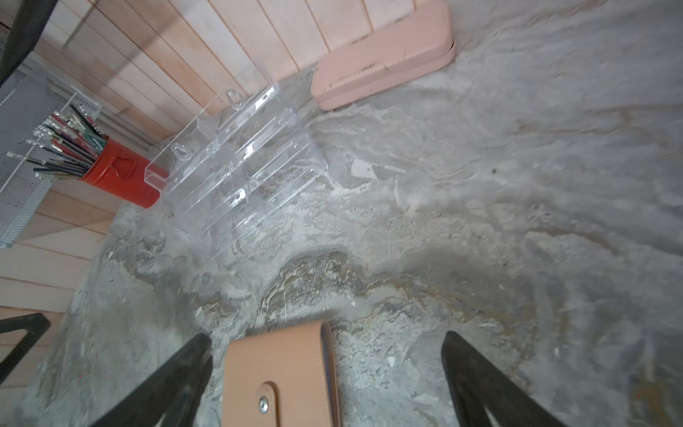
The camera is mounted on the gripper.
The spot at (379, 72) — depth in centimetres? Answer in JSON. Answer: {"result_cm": 27.0}
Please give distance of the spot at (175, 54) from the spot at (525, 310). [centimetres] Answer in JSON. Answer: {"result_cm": 63.0}
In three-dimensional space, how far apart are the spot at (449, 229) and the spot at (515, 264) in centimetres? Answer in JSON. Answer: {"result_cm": 4.6}
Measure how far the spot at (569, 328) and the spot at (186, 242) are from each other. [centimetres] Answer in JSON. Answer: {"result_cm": 43.7}
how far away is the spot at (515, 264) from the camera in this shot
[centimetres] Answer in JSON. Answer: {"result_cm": 15.8}
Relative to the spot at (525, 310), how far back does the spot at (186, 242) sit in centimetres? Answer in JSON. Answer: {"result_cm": 23.3}
